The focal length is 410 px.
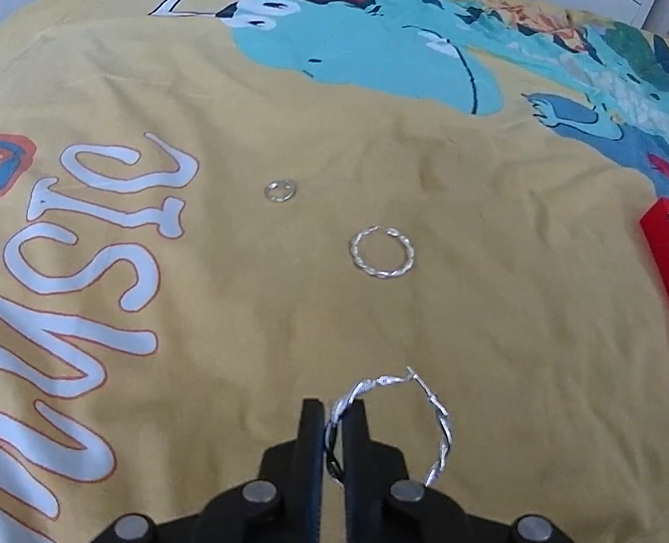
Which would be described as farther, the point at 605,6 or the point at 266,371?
the point at 605,6

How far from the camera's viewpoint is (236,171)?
27.2cm

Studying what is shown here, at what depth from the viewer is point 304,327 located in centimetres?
21.0

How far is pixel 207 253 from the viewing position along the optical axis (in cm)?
22.6

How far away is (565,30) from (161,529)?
3.611ft

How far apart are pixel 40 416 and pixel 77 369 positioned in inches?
1.20

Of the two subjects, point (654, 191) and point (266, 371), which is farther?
point (654, 191)

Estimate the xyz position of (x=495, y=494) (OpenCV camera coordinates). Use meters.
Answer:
(0.080, 0.108, 0.170)

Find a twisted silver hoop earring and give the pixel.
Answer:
(438, 429)

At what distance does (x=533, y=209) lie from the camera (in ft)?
1.00

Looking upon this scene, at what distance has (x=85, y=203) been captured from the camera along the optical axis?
0.752 ft

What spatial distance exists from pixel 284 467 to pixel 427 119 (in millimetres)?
333

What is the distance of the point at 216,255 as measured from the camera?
0.742 ft

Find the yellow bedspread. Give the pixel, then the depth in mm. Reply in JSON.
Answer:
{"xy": [206, 388], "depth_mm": 178}

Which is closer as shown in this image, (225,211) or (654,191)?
(225,211)

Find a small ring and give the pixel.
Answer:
(281, 191)

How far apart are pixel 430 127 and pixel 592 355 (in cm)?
22.8

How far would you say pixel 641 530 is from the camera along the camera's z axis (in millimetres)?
157

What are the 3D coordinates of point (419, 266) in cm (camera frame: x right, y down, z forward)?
(5.2, -0.3, 25.1)

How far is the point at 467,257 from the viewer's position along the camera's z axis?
26.2cm
